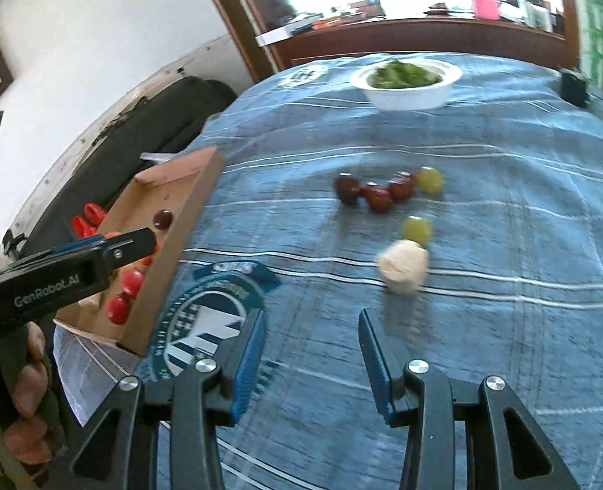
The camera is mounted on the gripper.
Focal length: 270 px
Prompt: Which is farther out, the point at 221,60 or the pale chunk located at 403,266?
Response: The point at 221,60

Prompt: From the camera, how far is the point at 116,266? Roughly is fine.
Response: Around 0.12 m

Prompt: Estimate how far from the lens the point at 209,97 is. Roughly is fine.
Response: Around 1.14 m

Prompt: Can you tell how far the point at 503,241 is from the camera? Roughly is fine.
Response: Around 0.16 m

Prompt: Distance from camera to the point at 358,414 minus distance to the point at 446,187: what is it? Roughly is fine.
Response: Around -0.08 m

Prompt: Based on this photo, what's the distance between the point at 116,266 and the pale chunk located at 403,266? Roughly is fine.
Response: Around 0.17 m

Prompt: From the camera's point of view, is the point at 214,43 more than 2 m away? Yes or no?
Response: No

